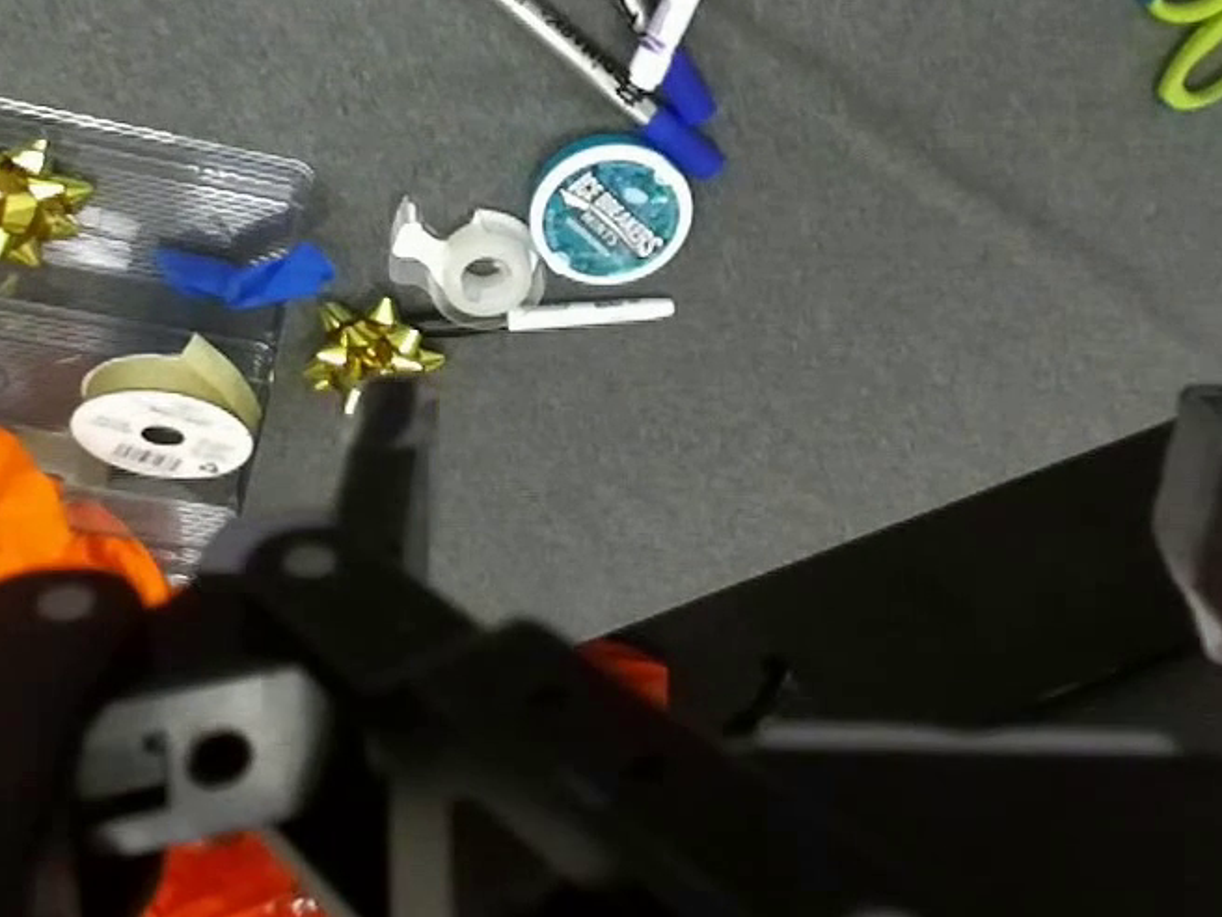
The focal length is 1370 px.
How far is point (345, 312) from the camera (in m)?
0.677
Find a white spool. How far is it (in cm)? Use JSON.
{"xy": [166, 431], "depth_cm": 62.7}
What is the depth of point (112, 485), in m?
0.667
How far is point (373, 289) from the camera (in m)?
0.683
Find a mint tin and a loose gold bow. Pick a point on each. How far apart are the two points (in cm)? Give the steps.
Mint tin: pixel (611, 211), depth ≈ 65.1 cm
Loose gold bow: pixel (373, 347), depth ≈ 68.2 cm
Difference across the image ≈ 13.5 cm
Depth difference = 68.2 - 65.1 = 3.1 cm
Distance = √(difference across the image² + depth difference²) = √(13.5² + 3.1²) = 13.9 cm
